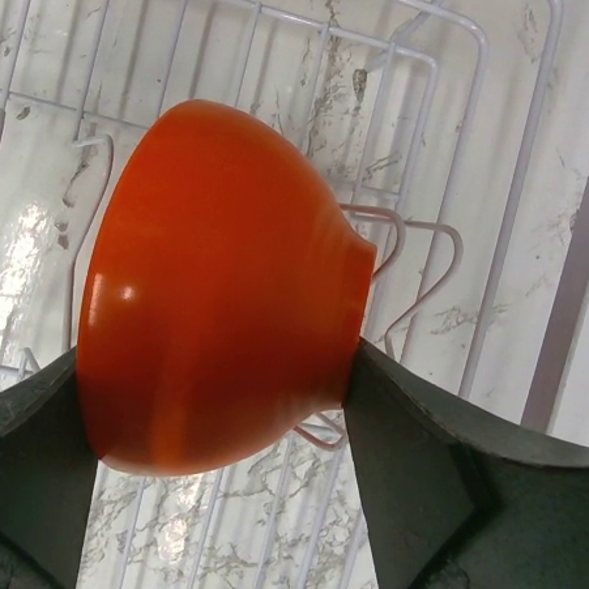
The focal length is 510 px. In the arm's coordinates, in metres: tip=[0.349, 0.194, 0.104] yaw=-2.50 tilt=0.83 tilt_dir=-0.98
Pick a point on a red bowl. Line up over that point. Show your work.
Red bowl: at (209, 289)
Spot straight below the gripper: (224, 348)
Gap right in the picture ≈ -0.005 m
Gap up in the picture ≈ 0.019 m
Picture right, in the arm's axes = (cos(yaw), sin(yaw)) = (cos(-2.50), sin(-2.50)) = (-0.801, -0.598)
Picture up, in the arm's axes = (-sin(yaw), cos(yaw)) = (0.598, -0.801)
Move = gap right × picture right + gap up × picture up = -0.005 × (-0.801, -0.598) + 0.019 × (0.598, -0.801) = (0.015, -0.012) m
Goal = tip + move = (0.349, 0.194) + (0.015, -0.012) = (0.364, 0.182) m
Length of the move = √(0.015² + (-0.012)²) = 0.019 m
Lined up already (within 0.02 m)? 0.019 < 0.02, so yes
